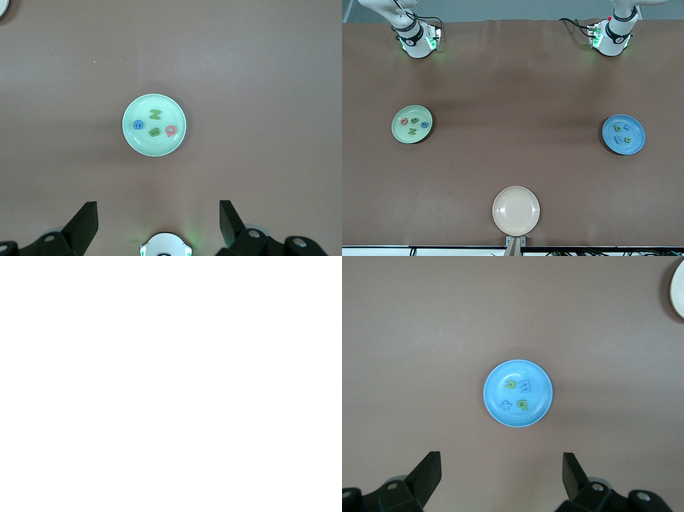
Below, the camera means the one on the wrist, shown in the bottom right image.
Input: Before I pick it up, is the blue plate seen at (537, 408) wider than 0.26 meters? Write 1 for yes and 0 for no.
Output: 0
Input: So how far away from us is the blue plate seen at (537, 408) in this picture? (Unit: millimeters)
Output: That's 627 millimeters.
